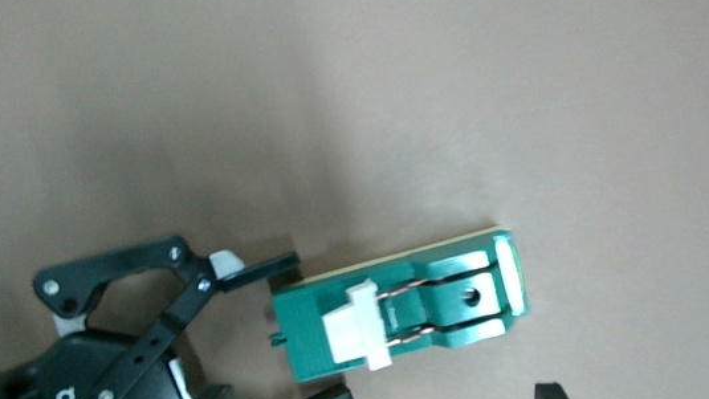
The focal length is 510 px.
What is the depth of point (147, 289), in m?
0.26
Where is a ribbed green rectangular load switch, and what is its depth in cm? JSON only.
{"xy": [455, 293], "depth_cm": 22.9}
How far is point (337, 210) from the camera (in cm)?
26.8
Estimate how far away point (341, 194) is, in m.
0.27
